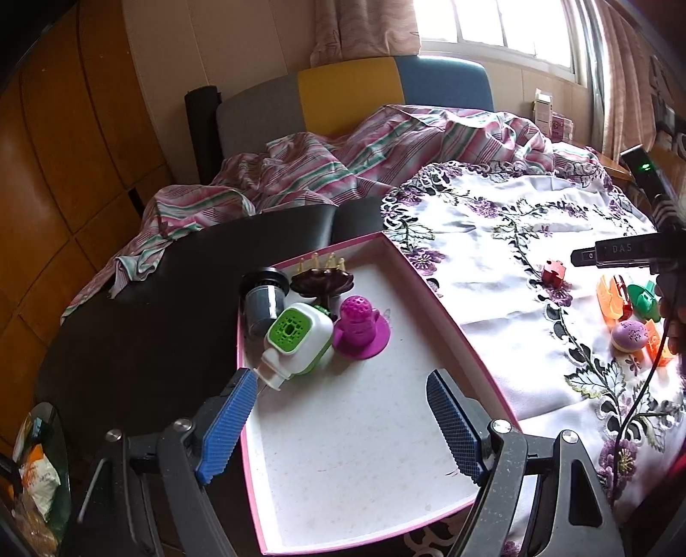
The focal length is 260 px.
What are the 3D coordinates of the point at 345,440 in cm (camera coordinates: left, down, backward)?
(-0.4, 10.8, -18.3)

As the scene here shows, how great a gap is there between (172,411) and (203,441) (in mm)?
233

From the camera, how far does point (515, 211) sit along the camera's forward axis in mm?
379

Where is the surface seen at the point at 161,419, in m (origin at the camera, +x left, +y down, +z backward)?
(0.201, 0.134, -0.222)

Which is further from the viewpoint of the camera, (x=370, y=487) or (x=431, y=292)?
(x=431, y=292)

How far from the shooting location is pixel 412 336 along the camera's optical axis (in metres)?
0.24

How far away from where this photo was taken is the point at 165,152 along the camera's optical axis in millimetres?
1048

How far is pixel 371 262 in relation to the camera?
0.33 metres

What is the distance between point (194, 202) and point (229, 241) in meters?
0.28

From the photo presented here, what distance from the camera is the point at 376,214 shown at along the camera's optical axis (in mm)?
422

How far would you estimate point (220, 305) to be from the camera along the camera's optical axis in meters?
0.34

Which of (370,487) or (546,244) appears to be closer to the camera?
(370,487)

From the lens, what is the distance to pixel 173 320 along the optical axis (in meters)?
0.34

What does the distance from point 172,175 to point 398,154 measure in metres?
1.27

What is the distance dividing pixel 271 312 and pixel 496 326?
223 mm

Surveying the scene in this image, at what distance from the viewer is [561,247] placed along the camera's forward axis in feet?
0.99

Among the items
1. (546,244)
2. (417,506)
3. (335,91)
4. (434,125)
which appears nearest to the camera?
(417,506)
